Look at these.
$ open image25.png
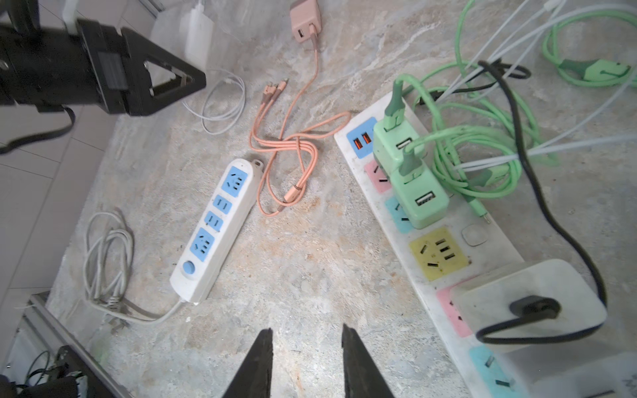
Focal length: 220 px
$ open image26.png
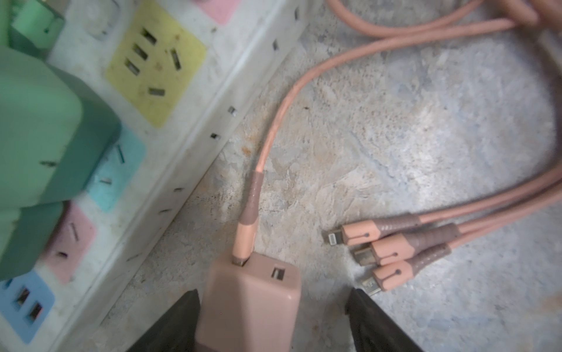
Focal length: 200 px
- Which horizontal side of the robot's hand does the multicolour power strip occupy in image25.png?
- right
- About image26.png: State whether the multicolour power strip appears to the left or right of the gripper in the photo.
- left
